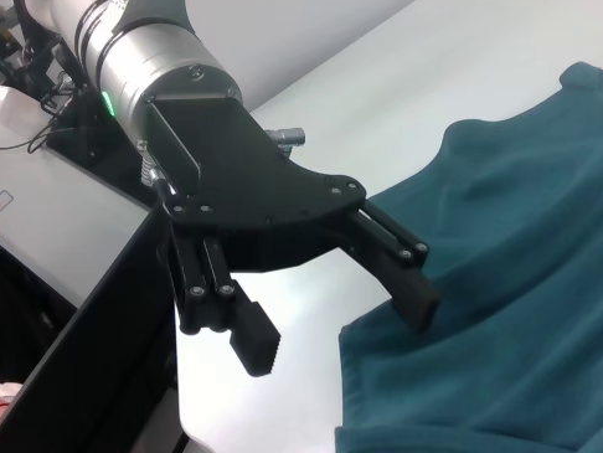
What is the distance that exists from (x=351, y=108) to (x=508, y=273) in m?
0.335

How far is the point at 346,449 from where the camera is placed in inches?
13.26

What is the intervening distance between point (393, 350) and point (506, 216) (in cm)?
9.0

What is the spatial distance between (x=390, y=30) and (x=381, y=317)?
1.463ft

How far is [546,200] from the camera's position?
37.7cm

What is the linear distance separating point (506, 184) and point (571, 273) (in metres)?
0.075

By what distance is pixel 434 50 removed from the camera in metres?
0.651

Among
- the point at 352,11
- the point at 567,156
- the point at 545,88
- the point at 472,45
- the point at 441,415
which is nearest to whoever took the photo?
the point at 441,415

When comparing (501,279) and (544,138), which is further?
(544,138)

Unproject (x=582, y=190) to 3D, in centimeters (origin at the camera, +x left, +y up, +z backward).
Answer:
(-14.0, 1.8, -37.0)

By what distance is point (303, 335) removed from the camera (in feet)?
1.407

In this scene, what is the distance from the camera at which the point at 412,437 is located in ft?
1.045

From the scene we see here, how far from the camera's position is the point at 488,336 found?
1.093 ft

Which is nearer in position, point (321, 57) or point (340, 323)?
point (340, 323)

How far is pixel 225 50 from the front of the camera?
804mm

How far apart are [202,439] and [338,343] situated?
0.093 metres

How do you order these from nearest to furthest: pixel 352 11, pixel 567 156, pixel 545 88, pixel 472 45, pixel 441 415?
pixel 441 415, pixel 567 156, pixel 545 88, pixel 472 45, pixel 352 11

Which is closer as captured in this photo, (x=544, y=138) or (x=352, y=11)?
(x=544, y=138)

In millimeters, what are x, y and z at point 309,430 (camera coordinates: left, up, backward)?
(-4, -99, -366)

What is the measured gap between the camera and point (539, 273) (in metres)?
0.344

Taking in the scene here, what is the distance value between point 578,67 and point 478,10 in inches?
8.58

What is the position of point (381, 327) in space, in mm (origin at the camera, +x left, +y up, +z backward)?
(-41, -52, -386)

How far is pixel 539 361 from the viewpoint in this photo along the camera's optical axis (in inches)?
12.13
